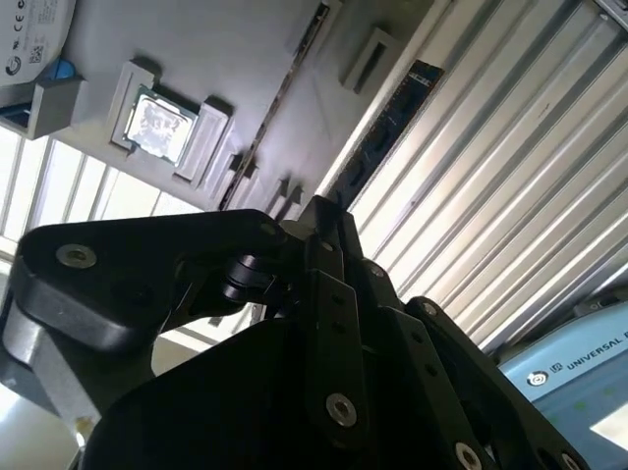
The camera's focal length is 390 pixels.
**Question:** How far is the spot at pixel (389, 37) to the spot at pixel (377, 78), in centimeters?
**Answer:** Close to 2.9 centimeters.

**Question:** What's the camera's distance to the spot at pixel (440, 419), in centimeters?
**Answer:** 6.7 centimeters from the camera.

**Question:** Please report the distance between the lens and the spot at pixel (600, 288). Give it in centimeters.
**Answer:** Somewhere near 31.9 centimeters.

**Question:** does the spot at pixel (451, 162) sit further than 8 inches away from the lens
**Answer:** Yep

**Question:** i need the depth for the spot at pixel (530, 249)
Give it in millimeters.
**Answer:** The spot at pixel (530, 249) sits about 301 millimeters away.

